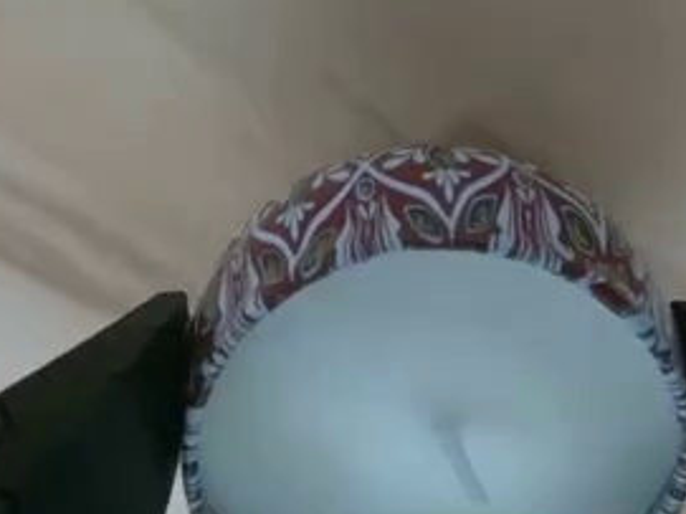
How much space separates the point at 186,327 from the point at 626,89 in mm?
69

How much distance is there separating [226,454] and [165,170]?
45 mm

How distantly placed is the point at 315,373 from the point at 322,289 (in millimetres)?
11

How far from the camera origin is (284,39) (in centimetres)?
11.3

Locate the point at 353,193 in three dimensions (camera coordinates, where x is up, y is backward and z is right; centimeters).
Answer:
(0.7, -9.2, 0.1)

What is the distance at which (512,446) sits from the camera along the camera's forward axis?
0.327 feet

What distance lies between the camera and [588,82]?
114 mm

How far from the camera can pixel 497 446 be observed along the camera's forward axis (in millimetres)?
100

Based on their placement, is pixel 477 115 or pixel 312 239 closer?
pixel 312 239

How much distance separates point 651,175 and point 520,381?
44 mm

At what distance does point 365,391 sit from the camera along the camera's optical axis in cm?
9.7

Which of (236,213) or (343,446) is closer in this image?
(343,446)

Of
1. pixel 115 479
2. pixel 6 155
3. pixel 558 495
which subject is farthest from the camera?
pixel 6 155

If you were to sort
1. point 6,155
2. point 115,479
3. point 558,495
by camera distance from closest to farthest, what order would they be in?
point 115,479, point 558,495, point 6,155

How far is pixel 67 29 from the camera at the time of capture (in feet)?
0.371

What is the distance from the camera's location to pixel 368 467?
10.2cm

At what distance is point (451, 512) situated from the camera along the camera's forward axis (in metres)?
0.104

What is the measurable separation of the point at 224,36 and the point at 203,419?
5.2cm

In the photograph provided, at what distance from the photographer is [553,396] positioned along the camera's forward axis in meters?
0.096

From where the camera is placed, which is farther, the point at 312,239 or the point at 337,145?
the point at 337,145

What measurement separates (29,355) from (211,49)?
62 mm

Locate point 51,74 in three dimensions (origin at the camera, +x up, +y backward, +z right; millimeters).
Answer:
(26, -116, -42)

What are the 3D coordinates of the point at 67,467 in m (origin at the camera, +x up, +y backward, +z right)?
(-0.017, -0.070, -0.023)
